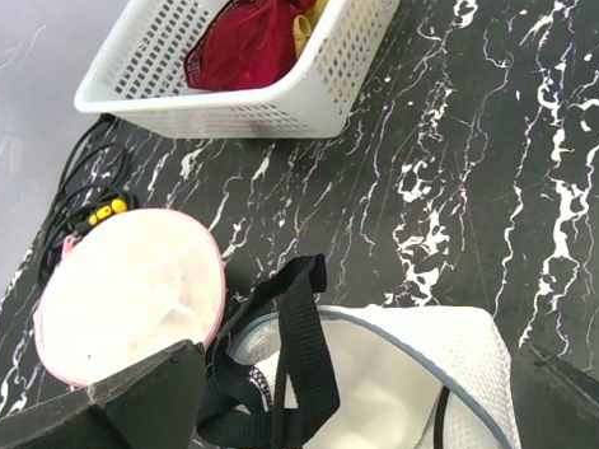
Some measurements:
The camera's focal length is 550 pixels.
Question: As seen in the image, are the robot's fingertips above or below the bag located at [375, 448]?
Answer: Above

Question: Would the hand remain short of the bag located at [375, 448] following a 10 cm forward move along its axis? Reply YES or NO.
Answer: NO

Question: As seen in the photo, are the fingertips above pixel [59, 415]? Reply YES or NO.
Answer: YES

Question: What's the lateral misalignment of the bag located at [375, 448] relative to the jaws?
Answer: Right by 0.5 cm

